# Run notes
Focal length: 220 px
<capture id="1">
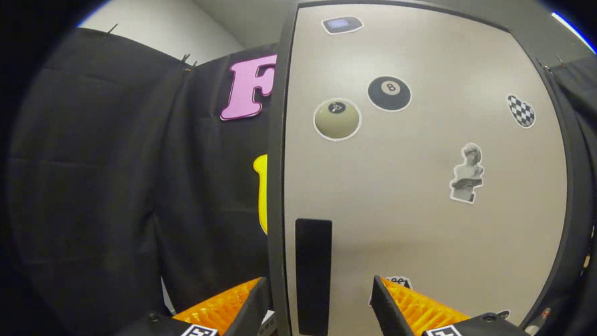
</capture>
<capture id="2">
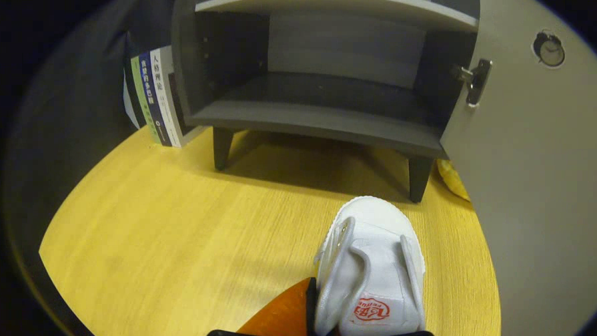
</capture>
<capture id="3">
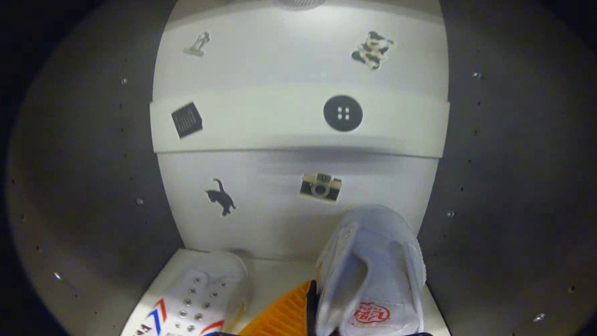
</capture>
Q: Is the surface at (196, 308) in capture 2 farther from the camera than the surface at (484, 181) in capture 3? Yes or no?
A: Yes
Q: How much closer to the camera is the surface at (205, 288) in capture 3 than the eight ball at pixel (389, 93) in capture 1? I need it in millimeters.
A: 30 mm
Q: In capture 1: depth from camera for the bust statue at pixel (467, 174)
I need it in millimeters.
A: About 165 mm
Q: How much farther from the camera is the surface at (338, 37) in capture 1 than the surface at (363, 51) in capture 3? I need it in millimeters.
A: 39 mm
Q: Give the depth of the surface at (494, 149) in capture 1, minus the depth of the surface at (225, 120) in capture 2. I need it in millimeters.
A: -84 mm
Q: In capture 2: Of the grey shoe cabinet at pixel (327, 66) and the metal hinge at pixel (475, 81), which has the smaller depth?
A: The metal hinge
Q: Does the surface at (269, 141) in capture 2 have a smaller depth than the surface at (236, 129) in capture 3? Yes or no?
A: No
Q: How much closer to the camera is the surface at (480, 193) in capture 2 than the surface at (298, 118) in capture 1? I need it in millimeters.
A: 105 mm
